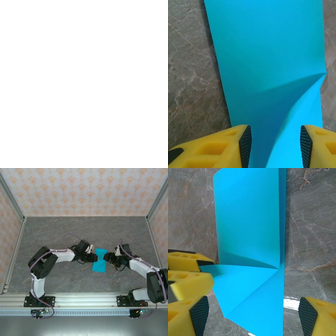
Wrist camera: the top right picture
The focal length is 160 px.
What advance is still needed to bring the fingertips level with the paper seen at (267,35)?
3.9 cm.

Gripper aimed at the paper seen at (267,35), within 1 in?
No.

